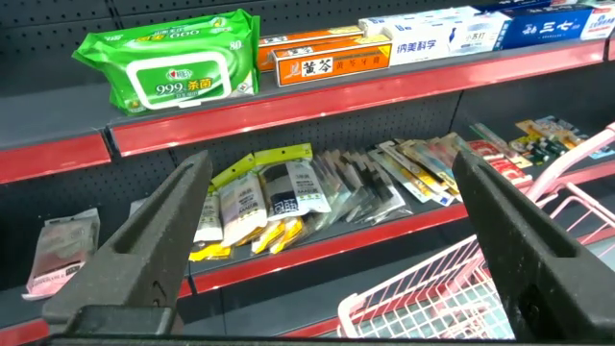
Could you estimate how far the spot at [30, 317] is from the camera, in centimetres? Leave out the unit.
66.1
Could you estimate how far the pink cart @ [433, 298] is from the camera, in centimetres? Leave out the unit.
104.1
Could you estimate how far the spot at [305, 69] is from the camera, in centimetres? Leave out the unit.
46.5
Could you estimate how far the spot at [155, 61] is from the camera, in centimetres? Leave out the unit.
36.7
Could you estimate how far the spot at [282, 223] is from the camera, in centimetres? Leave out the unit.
71.2
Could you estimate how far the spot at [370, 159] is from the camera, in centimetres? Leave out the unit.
91.3
